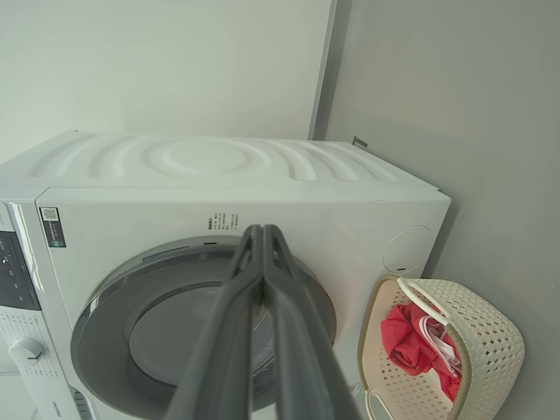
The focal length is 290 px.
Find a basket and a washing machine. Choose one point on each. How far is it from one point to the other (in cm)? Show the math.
Basket: at (484, 333), depth ≈ 40.7 cm
Washing machine: at (104, 221), depth ≈ 43.4 cm
Difference across the image ≈ 58.5 cm
Depth difference = 43.4 − 40.7 = 2.7 cm
Straight-line distance = √(difference across the image² + depth difference²) = √(58.5² + 2.7²) = 58.6 cm
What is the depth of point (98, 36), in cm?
83.9
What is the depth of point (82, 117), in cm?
94.2
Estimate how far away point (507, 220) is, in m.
0.450
